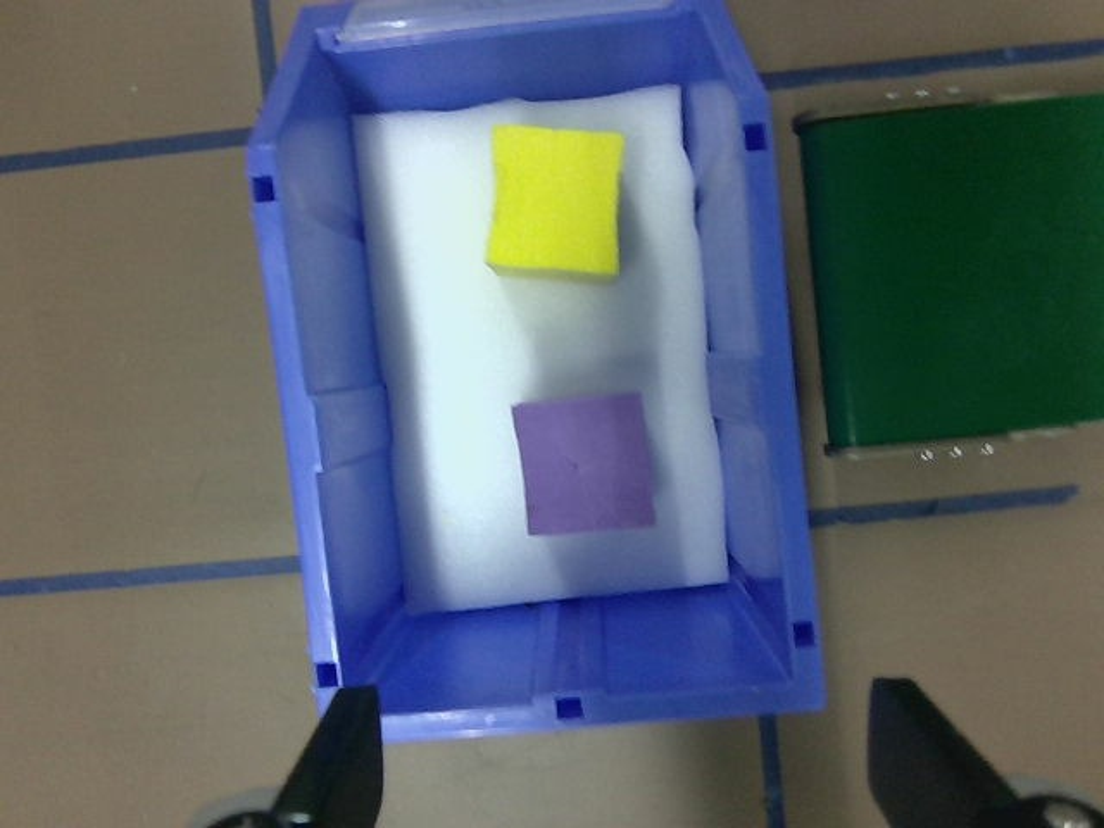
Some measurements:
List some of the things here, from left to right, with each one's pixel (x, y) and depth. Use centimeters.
- white foam sheet: [461, 342], 41.7 cm
- yellow sponge block: [558, 192], 34.9 cm
- purple block: [587, 464], 35.8 cm
- blue plastic bin: [749, 646], 35.1 cm

